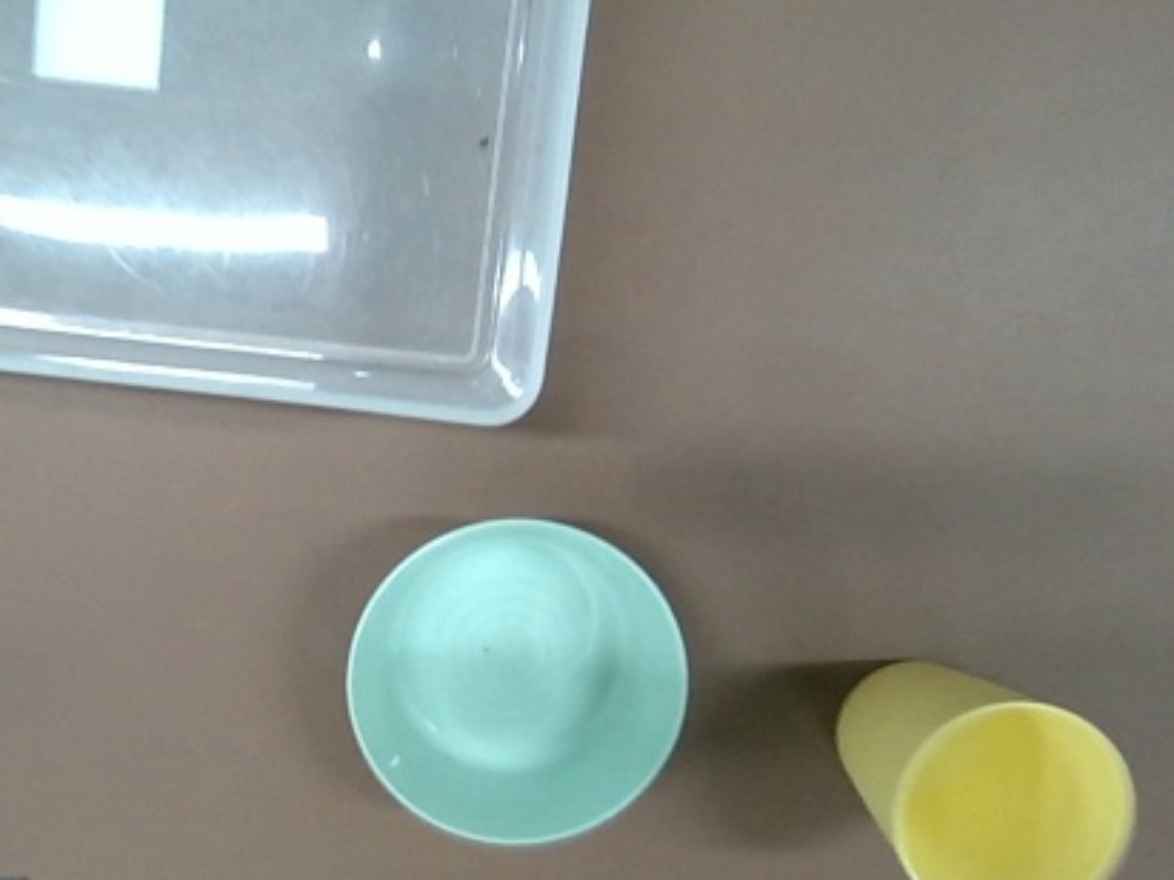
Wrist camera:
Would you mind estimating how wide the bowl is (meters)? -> 0.125 m
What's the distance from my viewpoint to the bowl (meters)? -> 0.433 m
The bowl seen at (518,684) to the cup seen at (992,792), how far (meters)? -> 0.178 m
